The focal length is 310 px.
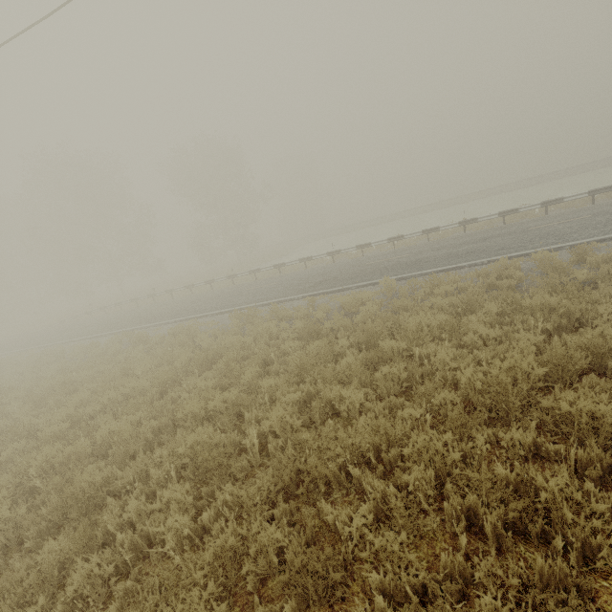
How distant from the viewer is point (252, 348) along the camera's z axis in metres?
9.00

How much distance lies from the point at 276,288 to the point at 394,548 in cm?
1434

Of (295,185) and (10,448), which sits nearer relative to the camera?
(10,448)

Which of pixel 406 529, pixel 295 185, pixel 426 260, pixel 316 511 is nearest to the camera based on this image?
pixel 406 529

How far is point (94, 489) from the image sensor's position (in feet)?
15.3

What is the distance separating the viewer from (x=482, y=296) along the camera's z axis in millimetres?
8477

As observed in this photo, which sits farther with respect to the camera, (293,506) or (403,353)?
(403,353)

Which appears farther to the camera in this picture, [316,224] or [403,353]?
[316,224]

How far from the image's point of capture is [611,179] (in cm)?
2977

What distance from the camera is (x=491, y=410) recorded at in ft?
15.2

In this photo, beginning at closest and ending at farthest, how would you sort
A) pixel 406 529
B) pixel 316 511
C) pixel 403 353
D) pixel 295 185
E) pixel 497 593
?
pixel 497 593 → pixel 406 529 → pixel 316 511 → pixel 403 353 → pixel 295 185

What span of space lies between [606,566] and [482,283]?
24.2 ft

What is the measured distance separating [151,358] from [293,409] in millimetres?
8053

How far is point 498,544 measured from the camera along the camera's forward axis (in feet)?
9.78

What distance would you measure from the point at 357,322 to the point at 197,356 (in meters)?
4.68

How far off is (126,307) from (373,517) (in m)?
32.1

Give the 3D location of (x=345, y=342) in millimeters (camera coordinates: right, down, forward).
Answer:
(976, 905, 7523)

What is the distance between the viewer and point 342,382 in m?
6.16

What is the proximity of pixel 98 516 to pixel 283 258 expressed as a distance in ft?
112

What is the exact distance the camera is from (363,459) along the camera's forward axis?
4.25 metres

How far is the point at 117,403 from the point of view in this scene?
8.00 metres

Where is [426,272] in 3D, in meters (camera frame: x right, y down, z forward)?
(4.73, -1.33, 11.98)

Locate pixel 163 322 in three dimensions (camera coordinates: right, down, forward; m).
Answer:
(-7.70, 0.91, 16.59)
